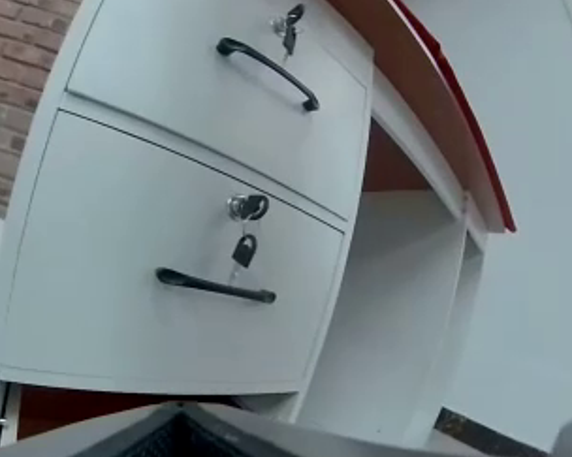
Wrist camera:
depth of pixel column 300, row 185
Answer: Approximately 28.3 cm.
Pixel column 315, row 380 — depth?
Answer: Approximately 82.2 cm.
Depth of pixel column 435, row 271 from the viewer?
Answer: Approximately 73.8 cm.
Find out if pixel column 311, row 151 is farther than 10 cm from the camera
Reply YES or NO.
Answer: YES.
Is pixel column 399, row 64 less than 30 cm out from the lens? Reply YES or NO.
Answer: NO.
